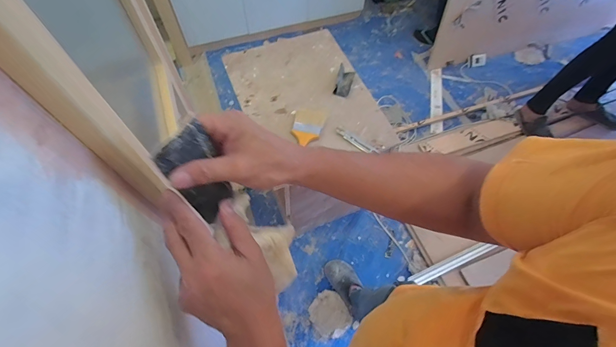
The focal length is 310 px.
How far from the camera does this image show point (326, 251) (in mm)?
1436

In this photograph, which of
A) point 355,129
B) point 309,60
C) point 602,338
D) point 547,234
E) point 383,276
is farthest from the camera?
point 383,276

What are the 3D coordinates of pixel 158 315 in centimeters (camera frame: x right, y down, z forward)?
(-14.8, 14.0, 30.8)

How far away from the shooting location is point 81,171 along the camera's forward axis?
247 mm

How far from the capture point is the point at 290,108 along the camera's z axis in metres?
1.08

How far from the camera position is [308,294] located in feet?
4.42

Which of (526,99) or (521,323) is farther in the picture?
(526,99)

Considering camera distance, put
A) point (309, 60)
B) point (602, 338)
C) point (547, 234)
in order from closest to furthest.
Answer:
point (602, 338) < point (547, 234) < point (309, 60)

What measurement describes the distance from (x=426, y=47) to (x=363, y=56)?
430 mm

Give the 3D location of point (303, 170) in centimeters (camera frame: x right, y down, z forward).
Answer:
(-0.5, -0.3, 33.3)

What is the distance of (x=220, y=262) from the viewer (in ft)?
0.96

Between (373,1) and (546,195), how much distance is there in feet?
7.88

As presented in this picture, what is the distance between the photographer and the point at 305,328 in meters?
1.26

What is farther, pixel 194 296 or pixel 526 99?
pixel 526 99

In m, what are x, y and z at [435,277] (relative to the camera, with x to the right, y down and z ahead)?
(0.553, 0.449, 1.356)

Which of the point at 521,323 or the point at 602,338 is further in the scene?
the point at 521,323

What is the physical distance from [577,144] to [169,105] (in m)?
0.70

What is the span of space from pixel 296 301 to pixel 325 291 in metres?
0.13

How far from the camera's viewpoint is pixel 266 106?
1071 mm

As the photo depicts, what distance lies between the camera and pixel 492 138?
1.74 metres

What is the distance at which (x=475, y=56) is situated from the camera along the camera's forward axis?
2.08m

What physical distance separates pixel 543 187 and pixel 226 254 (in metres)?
0.29

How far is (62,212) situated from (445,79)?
7.126 ft
